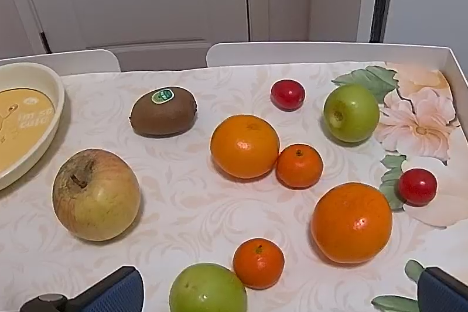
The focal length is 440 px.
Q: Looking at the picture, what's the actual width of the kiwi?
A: about 0.061 metres
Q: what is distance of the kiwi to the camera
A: about 0.370 metres
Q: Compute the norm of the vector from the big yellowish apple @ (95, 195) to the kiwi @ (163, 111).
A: about 0.110 metres
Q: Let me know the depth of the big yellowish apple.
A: about 0.289 metres
